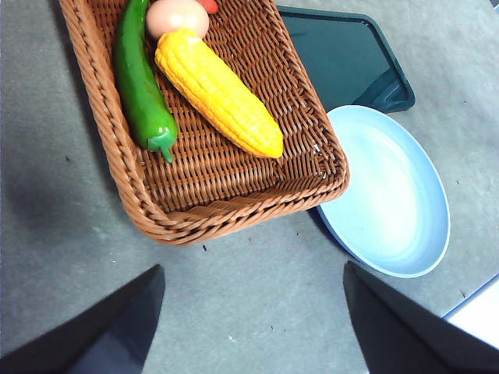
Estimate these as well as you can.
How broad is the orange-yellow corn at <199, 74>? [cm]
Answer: 4.5 centimetres
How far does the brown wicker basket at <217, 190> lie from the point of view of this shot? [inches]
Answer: 12.5 inches
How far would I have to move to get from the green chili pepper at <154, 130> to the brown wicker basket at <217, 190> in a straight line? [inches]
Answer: 3.1 inches
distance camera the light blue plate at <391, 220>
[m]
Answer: 0.412 metres
